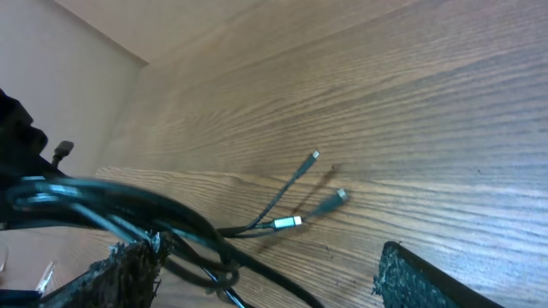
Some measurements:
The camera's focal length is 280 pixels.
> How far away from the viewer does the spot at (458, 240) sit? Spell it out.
Twenty-one centimetres.
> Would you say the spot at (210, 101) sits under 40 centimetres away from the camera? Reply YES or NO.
NO.
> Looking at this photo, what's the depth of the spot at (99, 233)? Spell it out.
Sixty-eight centimetres.
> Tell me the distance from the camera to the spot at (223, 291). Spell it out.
Thirty-four centimetres.
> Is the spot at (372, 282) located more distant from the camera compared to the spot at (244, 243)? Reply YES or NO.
NO.
